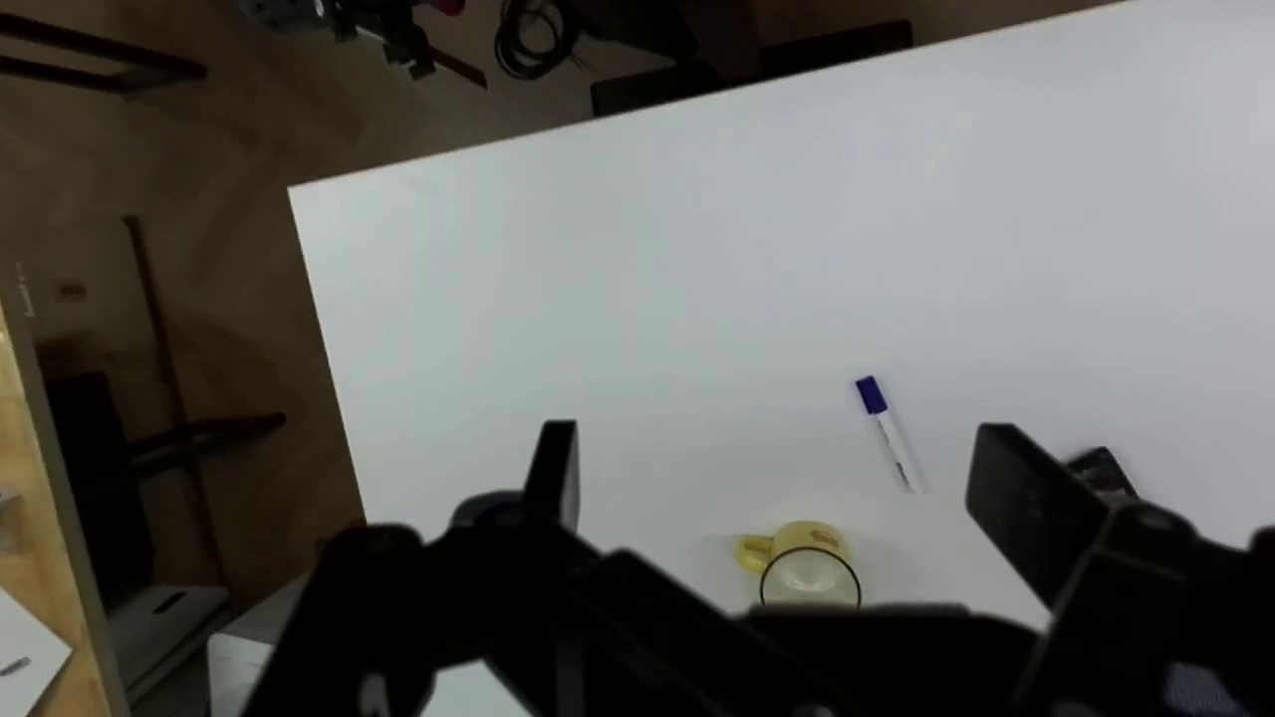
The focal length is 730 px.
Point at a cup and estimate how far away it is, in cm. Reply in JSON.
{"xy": [813, 538], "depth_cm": 74.0}
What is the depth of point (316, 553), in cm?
194.4
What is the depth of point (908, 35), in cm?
134.9
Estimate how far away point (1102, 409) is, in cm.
70.5
